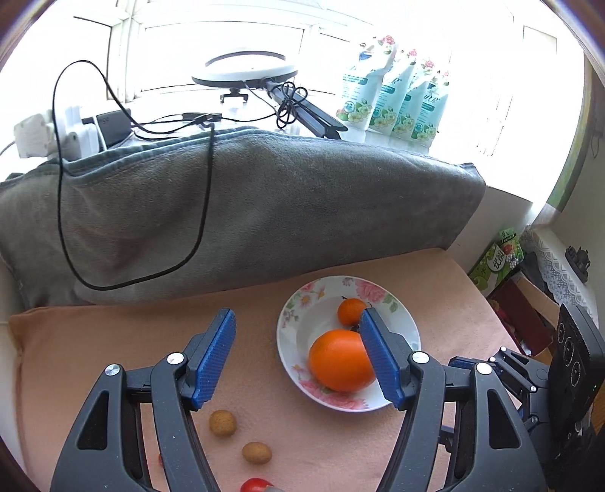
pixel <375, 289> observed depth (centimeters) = 31
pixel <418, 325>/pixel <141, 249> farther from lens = pixel <418, 325>
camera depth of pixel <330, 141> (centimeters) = 23
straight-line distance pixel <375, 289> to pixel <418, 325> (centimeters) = 9
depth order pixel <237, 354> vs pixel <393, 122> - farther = pixel <393, 122>
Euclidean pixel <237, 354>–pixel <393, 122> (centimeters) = 49
